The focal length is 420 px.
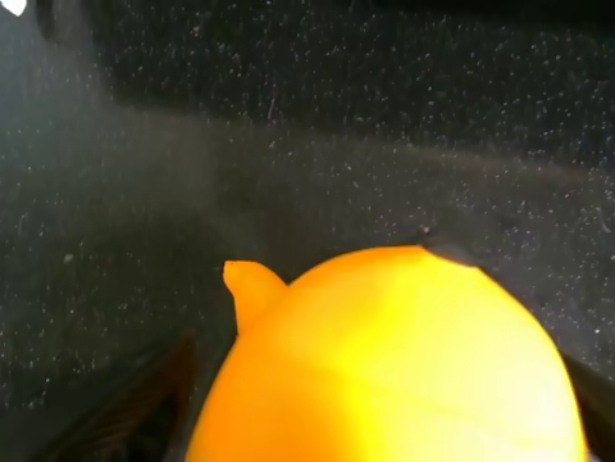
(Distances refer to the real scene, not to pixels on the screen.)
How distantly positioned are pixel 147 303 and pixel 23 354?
0.192 feet

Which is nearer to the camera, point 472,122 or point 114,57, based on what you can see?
point 472,122

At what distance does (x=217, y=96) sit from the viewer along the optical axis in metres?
0.216

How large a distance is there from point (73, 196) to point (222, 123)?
0.266 feet

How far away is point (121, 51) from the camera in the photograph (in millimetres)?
229

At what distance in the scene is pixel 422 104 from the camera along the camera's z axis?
0.204 metres

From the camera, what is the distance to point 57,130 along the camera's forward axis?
0.721 ft

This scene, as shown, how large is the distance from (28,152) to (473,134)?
22.4 centimetres

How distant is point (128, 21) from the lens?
0.234 metres

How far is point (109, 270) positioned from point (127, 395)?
0.438 ft

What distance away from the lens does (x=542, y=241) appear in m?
0.181

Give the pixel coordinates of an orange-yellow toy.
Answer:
[392,366]

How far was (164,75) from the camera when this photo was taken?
0.222 m

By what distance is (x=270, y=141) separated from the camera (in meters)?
0.206

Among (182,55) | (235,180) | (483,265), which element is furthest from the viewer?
(182,55)

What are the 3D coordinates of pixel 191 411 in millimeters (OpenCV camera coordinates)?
(-48, 75, 174)

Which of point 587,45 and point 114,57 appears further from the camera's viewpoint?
point 114,57

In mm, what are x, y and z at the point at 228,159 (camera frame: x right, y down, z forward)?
(-38, -35, 206)
